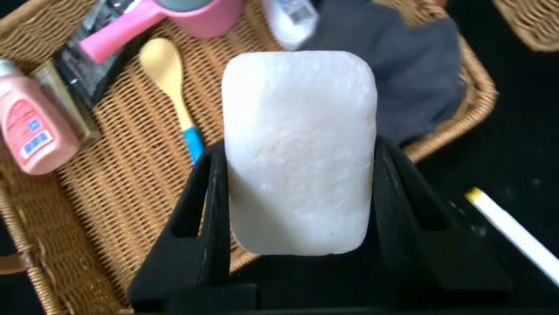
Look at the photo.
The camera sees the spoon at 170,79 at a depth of 0.298m.
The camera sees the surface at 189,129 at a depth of 0.285m.
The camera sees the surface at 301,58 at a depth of 0.100m.
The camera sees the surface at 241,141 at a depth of 0.102m.
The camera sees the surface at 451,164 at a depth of 0.272m.
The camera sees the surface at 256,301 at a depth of 0.060m.
